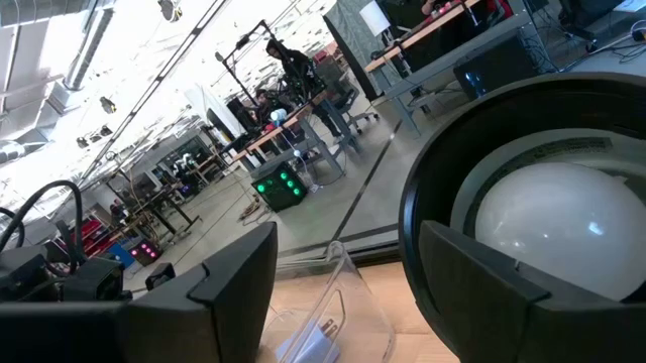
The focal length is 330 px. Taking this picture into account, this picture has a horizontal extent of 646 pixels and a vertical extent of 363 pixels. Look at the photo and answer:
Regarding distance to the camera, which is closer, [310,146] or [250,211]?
[310,146]

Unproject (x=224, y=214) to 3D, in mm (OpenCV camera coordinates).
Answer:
(-1584, 566, 5339)

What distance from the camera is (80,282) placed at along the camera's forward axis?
0.337 meters

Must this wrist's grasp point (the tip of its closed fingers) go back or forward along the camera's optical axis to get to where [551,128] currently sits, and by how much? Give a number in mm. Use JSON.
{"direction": "forward", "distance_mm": 35}

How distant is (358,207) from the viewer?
2732mm

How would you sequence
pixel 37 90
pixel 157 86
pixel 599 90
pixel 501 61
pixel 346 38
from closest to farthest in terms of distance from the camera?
pixel 599 90 → pixel 501 61 → pixel 346 38 → pixel 37 90 → pixel 157 86

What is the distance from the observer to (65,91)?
4.228m

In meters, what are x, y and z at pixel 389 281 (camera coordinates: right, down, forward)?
(0.080, 0.122, 0.389)

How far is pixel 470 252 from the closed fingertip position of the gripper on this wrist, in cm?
3.9

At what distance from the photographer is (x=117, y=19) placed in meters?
3.618

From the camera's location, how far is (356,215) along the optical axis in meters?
2.633

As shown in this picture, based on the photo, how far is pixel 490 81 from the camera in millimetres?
2477

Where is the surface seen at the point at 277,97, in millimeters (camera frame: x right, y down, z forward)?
(-483, -889, 3543)

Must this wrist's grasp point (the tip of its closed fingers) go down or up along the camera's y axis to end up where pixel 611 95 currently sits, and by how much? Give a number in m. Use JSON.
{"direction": "up", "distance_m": 0.047}

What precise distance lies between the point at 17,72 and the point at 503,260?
4.772 m

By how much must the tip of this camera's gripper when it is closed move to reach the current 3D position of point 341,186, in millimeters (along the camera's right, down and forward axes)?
(195, 49, 3293)

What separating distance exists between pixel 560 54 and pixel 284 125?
8.085ft

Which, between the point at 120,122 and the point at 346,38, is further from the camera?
the point at 120,122

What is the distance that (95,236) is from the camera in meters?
5.126

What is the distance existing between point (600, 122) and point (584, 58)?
3.050 metres

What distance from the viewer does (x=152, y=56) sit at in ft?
15.132

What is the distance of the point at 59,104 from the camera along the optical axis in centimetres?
439.7

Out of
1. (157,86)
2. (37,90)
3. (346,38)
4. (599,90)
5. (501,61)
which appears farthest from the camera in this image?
(157,86)

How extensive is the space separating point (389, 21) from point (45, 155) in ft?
16.456

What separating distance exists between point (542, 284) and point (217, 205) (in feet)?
18.959

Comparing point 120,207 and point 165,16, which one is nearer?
point 165,16

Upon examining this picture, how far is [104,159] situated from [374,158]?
4115 mm
